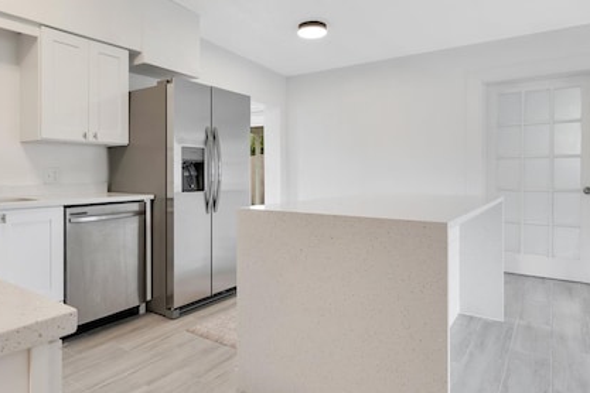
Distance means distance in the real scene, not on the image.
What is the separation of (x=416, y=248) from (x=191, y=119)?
82.8 inches

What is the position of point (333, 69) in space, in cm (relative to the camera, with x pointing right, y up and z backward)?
(49, 171, -537)

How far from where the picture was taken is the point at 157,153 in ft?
9.62

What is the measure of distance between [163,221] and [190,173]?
1.44ft

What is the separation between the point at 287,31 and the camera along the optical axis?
4016mm

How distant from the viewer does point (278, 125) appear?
5.70 meters

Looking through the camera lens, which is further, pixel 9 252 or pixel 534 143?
pixel 534 143

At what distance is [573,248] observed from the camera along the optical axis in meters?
4.29

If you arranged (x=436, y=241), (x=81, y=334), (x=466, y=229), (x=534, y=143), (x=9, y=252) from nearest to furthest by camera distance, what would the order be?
(x=436, y=241), (x=9, y=252), (x=81, y=334), (x=466, y=229), (x=534, y=143)

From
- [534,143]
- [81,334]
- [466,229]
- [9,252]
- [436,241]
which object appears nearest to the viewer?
[436,241]

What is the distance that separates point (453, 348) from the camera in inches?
106

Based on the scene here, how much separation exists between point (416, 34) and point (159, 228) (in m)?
3.21

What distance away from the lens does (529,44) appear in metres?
4.25

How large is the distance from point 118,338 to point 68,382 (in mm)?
559

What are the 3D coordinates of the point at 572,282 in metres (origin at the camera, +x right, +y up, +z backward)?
(2.69, -0.83, -4.29)

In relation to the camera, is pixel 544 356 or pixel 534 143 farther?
pixel 534 143

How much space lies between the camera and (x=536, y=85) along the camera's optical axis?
4365mm

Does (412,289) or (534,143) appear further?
(534,143)

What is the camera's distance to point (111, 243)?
2.69 meters

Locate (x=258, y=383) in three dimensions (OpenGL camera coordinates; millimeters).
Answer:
(-187, -897, -1951)

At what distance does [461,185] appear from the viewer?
4.64 metres

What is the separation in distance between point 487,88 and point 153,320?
13.5ft

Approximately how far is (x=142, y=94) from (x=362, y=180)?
3.10m
